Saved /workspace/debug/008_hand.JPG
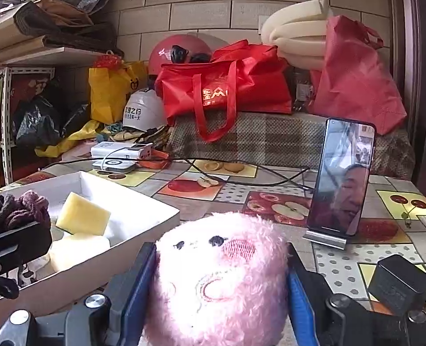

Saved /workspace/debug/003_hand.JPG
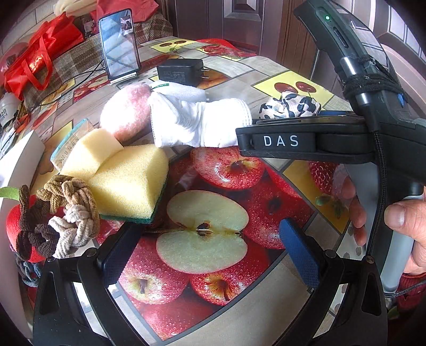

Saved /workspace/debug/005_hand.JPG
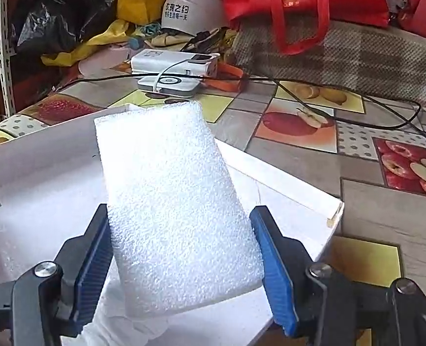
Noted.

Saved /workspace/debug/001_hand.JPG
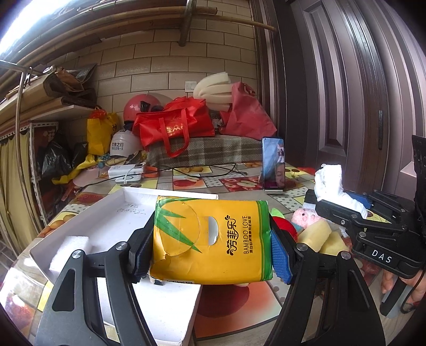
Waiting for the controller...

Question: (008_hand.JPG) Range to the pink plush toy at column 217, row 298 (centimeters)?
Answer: 8.1 cm

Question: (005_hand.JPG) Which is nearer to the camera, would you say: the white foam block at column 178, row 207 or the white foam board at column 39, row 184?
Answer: the white foam block

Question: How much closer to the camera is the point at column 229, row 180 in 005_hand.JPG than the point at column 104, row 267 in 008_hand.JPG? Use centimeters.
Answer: 11.7 cm

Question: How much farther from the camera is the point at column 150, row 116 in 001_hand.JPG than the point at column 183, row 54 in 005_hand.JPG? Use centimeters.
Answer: 23.1 cm

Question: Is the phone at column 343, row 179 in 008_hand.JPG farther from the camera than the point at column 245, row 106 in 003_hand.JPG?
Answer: yes

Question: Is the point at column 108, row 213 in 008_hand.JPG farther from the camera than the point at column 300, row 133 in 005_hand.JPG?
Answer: no

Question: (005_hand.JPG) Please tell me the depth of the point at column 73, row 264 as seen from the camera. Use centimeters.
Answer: 8.0 cm

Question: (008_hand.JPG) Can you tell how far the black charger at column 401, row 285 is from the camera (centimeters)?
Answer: 19.4 cm

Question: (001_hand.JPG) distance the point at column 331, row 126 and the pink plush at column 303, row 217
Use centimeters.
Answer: 74.0 cm

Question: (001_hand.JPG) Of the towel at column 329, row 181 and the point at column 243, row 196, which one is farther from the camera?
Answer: the point at column 243, row 196

